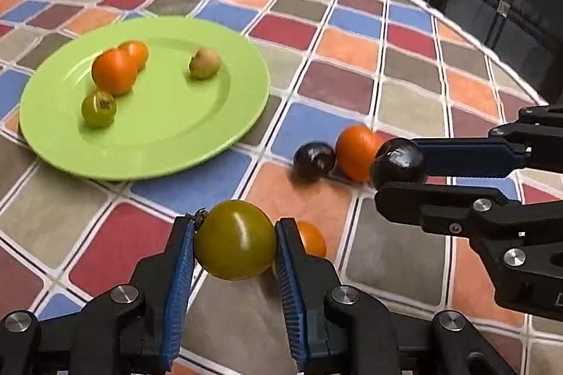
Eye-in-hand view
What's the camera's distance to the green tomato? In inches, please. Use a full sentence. Along the camera's viewing axis, the green tomato is 4.3 inches out.
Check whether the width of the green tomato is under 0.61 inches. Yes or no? no
